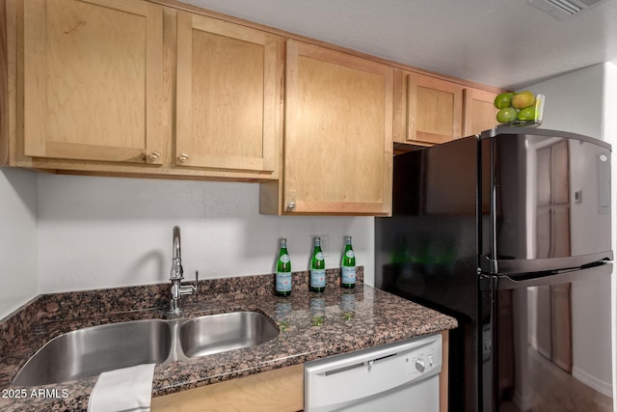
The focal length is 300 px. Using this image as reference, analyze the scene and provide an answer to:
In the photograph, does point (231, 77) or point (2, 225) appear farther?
point (231, 77)

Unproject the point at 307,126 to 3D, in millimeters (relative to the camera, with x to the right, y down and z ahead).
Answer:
(-7, -362, 1381)

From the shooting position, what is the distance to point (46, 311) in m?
1.20

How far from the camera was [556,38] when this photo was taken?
1.43 metres

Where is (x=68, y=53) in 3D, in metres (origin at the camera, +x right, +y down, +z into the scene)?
(-0.80, -0.51, 1.01)

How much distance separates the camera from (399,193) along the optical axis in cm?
171

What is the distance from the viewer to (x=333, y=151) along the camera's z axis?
1435 mm

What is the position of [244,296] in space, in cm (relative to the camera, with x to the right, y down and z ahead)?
(-33, 46, 154)

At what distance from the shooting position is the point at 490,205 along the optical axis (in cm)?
121

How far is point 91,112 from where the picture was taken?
3.40 ft

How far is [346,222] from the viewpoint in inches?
71.7

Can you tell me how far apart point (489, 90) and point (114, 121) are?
2.08 meters

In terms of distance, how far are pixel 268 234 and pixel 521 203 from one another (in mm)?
1154

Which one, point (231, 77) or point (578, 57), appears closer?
point (231, 77)

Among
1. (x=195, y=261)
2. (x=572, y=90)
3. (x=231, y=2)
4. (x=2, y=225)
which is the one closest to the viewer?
(x=2, y=225)

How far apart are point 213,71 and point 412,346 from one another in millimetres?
1338

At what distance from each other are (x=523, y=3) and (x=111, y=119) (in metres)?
1.61

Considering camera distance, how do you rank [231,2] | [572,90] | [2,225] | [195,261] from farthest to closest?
[572,90]
[195,261]
[231,2]
[2,225]

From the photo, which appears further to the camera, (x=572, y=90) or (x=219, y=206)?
(x=572, y=90)

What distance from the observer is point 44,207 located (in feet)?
4.00

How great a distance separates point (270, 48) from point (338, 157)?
1.86 ft

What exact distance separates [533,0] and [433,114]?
65 centimetres

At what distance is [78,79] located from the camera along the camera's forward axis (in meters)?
1.02
